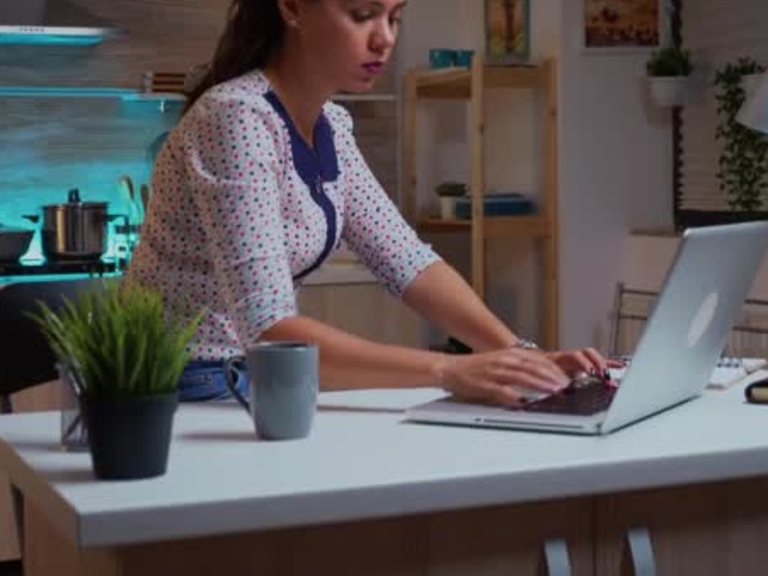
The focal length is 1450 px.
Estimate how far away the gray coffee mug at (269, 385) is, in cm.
163.7
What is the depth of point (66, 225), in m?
4.586
